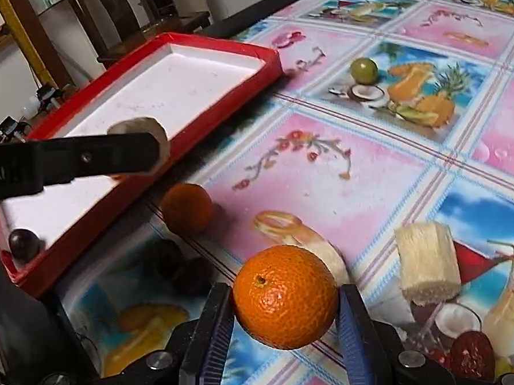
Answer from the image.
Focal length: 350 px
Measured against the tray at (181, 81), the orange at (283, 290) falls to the right in the image.
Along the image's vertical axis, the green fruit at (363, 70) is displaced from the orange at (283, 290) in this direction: up.
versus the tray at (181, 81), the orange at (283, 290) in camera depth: closer
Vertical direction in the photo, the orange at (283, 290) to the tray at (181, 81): up.
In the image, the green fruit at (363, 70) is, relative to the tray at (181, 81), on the right.
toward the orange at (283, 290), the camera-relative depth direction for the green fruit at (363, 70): closer
